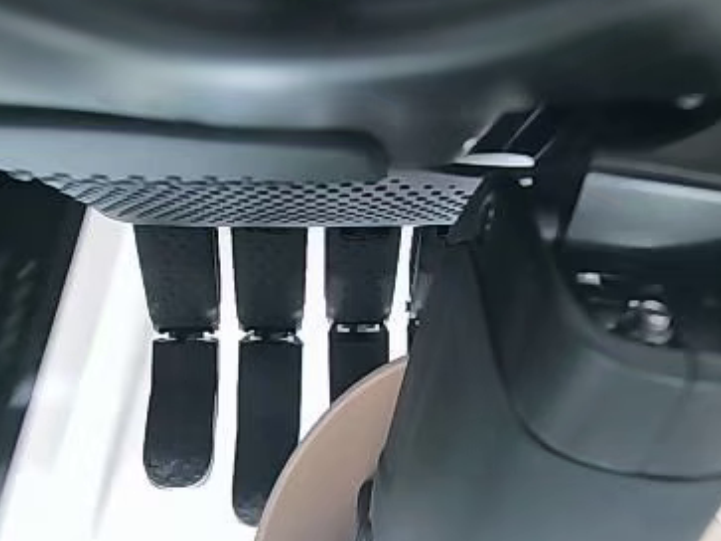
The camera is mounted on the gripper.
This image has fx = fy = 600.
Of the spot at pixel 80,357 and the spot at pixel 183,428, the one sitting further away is the spot at pixel 80,357.
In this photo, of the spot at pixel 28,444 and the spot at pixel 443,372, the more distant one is the spot at pixel 28,444.
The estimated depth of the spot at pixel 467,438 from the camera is 6.2 cm.
